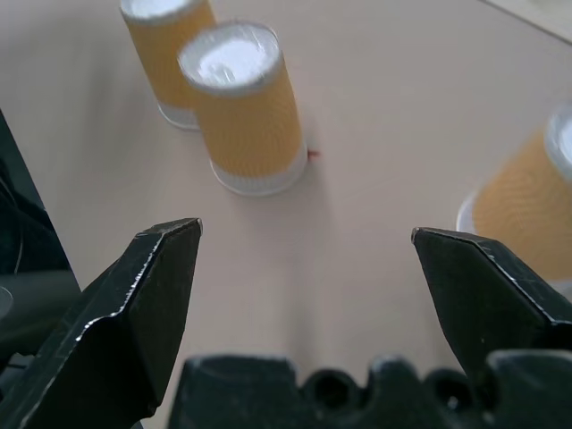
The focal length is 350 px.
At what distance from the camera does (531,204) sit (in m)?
0.151

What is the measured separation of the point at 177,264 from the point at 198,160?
7.40 inches

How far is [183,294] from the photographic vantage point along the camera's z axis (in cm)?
8.4

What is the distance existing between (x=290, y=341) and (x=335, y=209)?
0.283 ft

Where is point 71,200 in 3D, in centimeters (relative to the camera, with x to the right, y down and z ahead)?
(-15.1, -0.9, 25.2)

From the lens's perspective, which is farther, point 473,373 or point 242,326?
point 242,326

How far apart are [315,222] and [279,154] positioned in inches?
1.92

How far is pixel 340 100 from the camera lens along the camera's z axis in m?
0.269

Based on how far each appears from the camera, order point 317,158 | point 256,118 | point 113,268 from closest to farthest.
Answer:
point 113,268, point 256,118, point 317,158

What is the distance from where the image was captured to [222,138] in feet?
0.651

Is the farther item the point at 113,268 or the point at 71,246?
the point at 71,246

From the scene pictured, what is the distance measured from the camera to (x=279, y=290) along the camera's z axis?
8.08 inches

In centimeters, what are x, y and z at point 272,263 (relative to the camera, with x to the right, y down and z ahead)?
(-0.6, 3.0, 21.4)

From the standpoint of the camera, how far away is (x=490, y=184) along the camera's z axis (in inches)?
7.33

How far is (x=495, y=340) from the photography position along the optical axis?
68 millimetres

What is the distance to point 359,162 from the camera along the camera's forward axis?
0.242m

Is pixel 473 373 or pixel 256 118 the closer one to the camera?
pixel 473 373

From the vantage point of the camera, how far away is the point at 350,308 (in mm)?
195

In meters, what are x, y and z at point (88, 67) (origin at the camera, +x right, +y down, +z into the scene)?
(-0.177, -0.135, 0.322)

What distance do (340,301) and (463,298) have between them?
12.3 cm

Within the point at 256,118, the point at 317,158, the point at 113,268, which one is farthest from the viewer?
the point at 317,158

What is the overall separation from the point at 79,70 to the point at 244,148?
224 mm

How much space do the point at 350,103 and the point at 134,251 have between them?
0.759 feet
